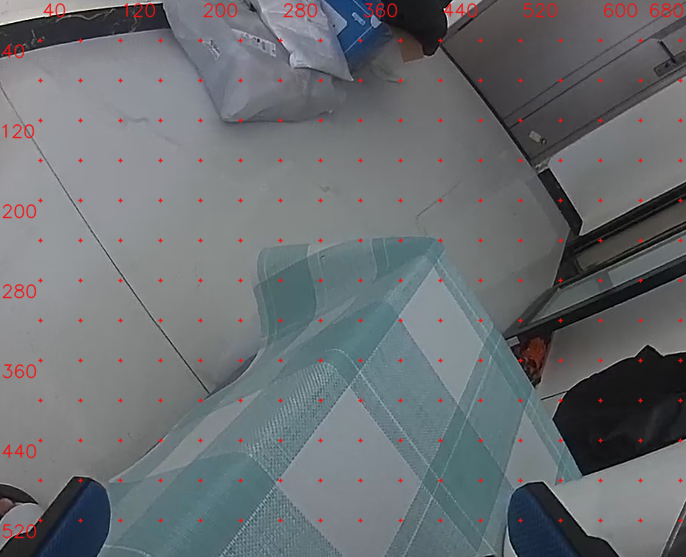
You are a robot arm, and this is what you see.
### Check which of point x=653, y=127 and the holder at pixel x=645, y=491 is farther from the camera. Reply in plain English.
I think point x=653, y=127.

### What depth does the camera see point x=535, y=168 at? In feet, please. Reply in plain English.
Roughly 7.9 ft.

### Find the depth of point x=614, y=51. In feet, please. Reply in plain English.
6.2 ft or so.

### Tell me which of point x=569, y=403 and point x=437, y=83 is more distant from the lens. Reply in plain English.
Point x=437, y=83 is the more distant one.

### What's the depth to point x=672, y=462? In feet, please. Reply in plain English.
The camera is 0.7 ft from point x=672, y=462.

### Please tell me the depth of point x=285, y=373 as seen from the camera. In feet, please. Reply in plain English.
Looks like 0.8 ft.

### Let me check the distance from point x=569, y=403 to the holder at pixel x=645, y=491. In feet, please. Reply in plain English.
Approximately 1.8 ft.

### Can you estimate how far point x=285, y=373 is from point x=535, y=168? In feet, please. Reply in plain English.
It comes to 8.2 ft.

